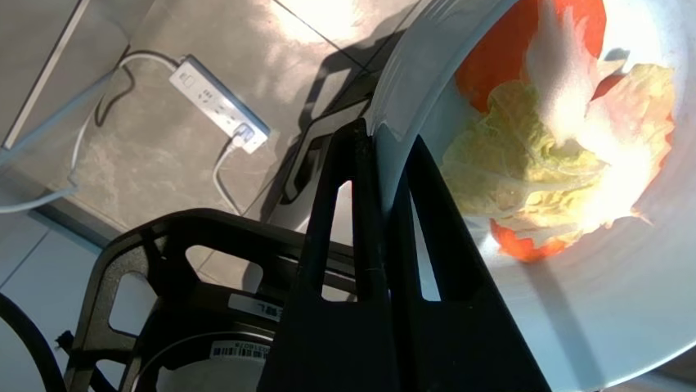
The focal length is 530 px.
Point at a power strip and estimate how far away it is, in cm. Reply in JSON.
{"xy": [192, 78], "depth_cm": 96.7}
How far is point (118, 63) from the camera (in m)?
0.976
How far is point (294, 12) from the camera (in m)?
0.934
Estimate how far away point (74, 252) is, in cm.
107.1
